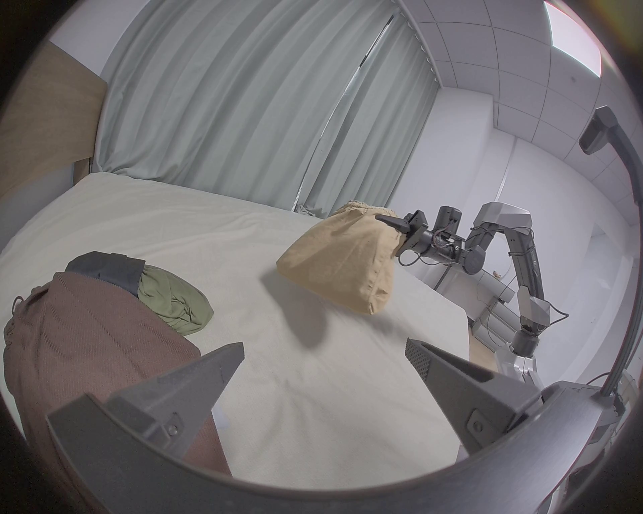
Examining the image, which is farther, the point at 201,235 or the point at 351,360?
the point at 201,235

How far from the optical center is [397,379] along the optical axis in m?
0.295

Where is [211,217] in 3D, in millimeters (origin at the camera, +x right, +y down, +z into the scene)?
(-435, -160, 611)

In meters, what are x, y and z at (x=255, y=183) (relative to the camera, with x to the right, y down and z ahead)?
(-0.466, -0.526, 1.134)

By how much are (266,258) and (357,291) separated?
34.9 cm

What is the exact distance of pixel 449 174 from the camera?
1.749 m

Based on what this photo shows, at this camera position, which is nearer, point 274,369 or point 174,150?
point 274,369

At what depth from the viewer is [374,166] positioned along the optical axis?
1716 millimetres

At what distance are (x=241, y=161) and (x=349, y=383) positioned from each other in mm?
1248

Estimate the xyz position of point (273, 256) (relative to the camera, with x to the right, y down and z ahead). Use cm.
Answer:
(-15.3, -0.1, 54.9)

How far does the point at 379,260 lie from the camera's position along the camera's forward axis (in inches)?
10.52

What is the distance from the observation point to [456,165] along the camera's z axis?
167.7 cm

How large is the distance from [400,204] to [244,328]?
235.0 cm

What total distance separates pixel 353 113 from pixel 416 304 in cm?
152.1

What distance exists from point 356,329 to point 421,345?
34.5 cm

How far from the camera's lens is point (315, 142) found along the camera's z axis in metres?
1.201

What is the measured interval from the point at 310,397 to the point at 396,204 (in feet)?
7.810

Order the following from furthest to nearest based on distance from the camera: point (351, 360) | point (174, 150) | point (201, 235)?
1. point (174, 150)
2. point (201, 235)
3. point (351, 360)

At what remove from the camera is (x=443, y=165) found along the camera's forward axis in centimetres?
176.9

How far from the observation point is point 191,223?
1.600 ft

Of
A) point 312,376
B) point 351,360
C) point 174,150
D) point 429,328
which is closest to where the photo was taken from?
point 312,376

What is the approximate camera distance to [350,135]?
1295 millimetres

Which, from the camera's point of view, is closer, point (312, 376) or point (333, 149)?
point (312, 376)
